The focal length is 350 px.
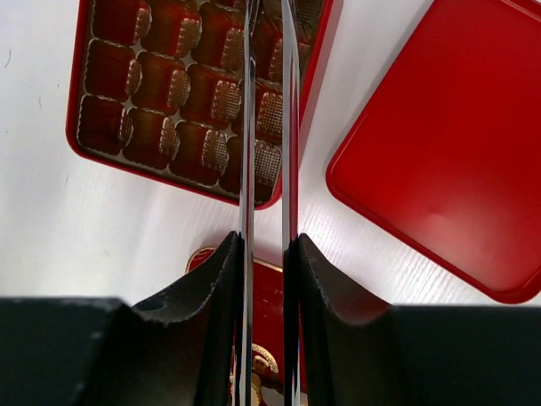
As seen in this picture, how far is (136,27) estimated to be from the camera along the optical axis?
273 mm

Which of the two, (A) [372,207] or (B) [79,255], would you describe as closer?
(A) [372,207]

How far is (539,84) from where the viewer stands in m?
0.241

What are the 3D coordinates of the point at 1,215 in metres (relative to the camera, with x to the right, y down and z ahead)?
(-0.299, 0.013, 0.387)

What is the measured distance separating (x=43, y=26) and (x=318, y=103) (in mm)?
276

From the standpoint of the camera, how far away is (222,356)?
80 mm

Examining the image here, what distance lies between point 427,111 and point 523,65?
0.228 ft

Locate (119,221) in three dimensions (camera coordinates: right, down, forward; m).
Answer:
(-0.151, 0.018, 0.351)

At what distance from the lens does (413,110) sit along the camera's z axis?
26.4 centimetres

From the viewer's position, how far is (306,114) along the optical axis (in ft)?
0.924

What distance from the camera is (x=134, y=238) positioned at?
0.350 meters

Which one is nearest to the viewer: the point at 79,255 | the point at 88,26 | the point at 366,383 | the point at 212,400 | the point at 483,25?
the point at 366,383

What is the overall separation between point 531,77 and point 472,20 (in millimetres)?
58

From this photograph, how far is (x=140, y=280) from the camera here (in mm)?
358

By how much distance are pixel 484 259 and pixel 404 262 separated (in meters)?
0.060

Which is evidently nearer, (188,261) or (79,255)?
(188,261)

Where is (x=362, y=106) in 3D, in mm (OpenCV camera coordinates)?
(73, -77, 276)

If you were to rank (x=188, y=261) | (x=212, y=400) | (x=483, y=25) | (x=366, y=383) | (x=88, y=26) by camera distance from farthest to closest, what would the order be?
(x=188, y=261) > (x=88, y=26) > (x=483, y=25) > (x=212, y=400) > (x=366, y=383)

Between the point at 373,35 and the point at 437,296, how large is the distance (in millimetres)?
216

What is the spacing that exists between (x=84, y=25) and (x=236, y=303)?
0.858 ft

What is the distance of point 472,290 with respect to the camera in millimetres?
280

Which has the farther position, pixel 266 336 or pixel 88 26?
pixel 266 336

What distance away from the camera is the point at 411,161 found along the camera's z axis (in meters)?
0.271
